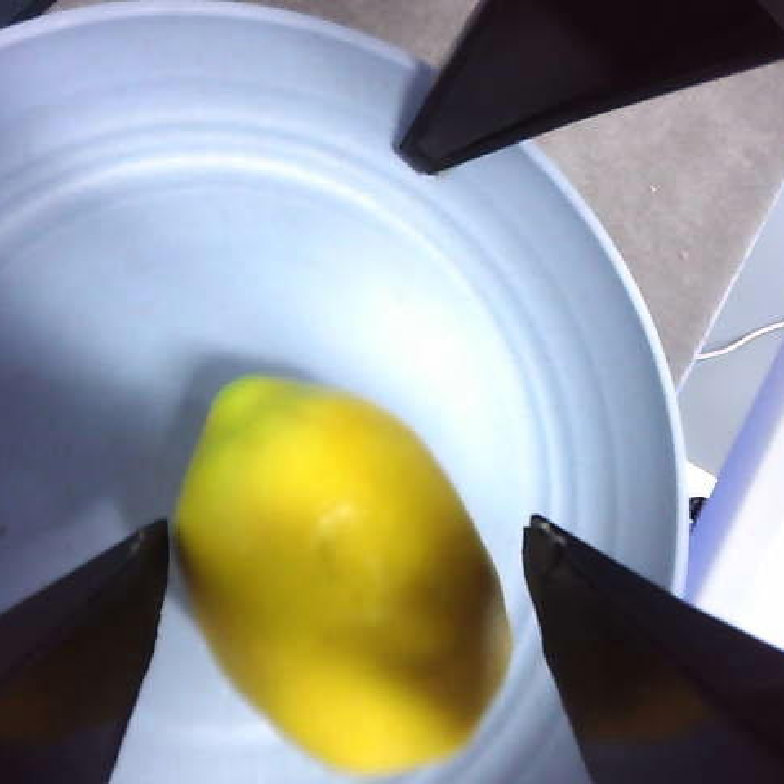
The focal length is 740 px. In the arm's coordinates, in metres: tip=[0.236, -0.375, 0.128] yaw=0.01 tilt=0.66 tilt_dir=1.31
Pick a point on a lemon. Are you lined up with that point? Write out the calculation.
Lemon: pixel (337, 596)
Going straight down, the gripper lands at: (348, 542)
Error right in the picture ≈ -0.003 m
Error up in the picture ≈ -0.010 m
Picture right, in the arm's axes = (cos(yaw), sin(yaw)) = (cos(0.01), sin(0.01)) = (1.000, 0.010)
Picture up, in the arm's axes = (-sin(yaw), cos(yaw)) = (-0.010, 1.000)
Move = error right × picture right + error up × picture up = -0.003 × (1.000, 0.010) + (-0.010) × (-0.010, 1.000) = (-0.003, -0.010) m
Goal = tip + move = (0.236, -0.375) + (-0.003, -0.010) = (0.233, -0.385) m
Length of the move = √((-0.003)² + (-0.010)²) = 0.010 m
Lined up (within 0.02 m)? 0.010 < 0.02, so yes
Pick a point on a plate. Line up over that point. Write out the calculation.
Plate: pixel (12, 245)
Going straight down, the gripper lands at: (348, 542)
Error right in the picture ≈ -0.077 m
Error up in the picture ≈ 0.080 m
Picture right, in the arm's axes = (cos(yaw), sin(yaw)) = (cos(0.01), sin(0.01)) = (1.000, 0.010)
Picture up, in the arm's axes = (-sin(yaw), cos(yaw)) = (-0.010, 1.000)
Move = error right × picture right + error up × picture up = -0.077 × (1.000, 0.010) + 0.080 × (-0.010, 1.000) = (-0.078, 0.079) m
Goal = tip + move = (0.236, -0.375) + (-0.078, 0.079) = (0.158, -0.296) m
Length of the move = √((-0.078)² + 0.079²) = 0.111 m
Lined up already (within 0.02 m)? 0.111 ≥ 0.02, so no
